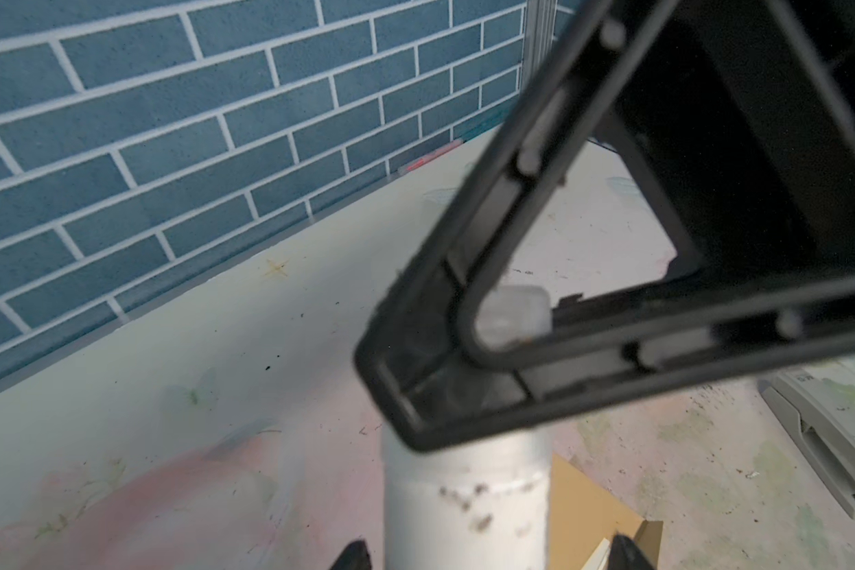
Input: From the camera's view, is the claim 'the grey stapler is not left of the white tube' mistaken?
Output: No
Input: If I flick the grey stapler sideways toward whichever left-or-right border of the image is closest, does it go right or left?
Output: Right
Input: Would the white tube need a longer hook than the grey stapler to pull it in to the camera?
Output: No
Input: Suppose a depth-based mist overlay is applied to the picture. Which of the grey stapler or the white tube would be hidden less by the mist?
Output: The white tube
